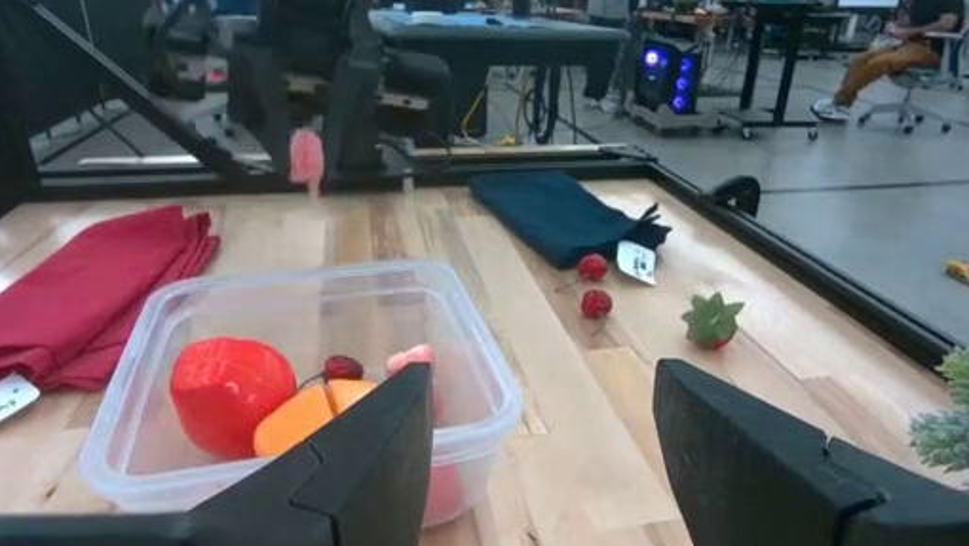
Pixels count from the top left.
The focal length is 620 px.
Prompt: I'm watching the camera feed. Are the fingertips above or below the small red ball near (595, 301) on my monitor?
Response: In the photo, the fingertips are below the small red ball near (595, 301).

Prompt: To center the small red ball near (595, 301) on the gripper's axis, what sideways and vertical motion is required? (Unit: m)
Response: The sideways and vertical offset from the gripper's axis to the small red ball near (595, 301) is 0.070 m to the right and 0.124 m down.

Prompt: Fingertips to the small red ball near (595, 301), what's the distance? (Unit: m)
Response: About 0.359 m from the small red ball near (595, 301).

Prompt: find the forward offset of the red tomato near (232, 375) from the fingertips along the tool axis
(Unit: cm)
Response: Close to 16.5 cm.

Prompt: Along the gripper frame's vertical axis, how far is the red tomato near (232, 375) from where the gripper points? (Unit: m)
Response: The TCP, moving up or down in gripper coordinates to center on the red tomato near (232, 375), needs to go 0.093 m down.

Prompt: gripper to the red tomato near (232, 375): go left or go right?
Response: Left, as far as I can tell.

